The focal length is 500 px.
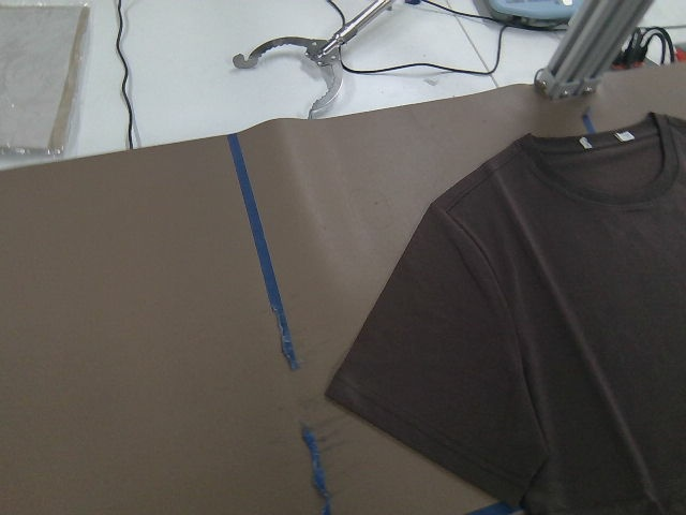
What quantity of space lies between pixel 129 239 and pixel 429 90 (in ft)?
1.574

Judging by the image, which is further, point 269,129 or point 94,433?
point 269,129

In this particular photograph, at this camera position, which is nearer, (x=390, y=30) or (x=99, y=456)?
(x=99, y=456)

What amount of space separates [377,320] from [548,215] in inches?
8.57

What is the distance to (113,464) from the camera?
1.202ft

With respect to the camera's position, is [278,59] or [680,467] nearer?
[680,467]

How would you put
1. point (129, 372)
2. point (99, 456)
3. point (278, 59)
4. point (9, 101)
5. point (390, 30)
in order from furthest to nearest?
point (390, 30)
point (278, 59)
point (9, 101)
point (129, 372)
point (99, 456)

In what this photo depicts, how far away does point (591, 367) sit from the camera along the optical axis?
438mm

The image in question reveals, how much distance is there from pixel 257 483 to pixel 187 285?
0.174 m

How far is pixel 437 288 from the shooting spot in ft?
1.512

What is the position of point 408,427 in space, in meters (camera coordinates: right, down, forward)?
(0.053, 0.134, 0.401)

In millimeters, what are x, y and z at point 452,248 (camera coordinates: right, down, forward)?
(106, -12, 481)

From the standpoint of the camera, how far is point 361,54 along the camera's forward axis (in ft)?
2.445

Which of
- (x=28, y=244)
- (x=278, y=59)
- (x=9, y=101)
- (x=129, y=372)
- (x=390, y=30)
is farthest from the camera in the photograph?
(x=390, y=30)

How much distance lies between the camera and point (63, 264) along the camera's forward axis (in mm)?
433

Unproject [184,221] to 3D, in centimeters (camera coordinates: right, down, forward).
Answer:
(-14.7, -3.6, 46.4)

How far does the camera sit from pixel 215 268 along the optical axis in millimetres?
446

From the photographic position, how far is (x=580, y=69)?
0.553m

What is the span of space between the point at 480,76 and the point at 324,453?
0.604m

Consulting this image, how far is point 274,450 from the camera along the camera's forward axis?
1.254 ft

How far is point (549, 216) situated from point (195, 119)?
0.450 m

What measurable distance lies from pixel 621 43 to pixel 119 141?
590 mm

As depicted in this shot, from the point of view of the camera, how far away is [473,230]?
1.622 ft
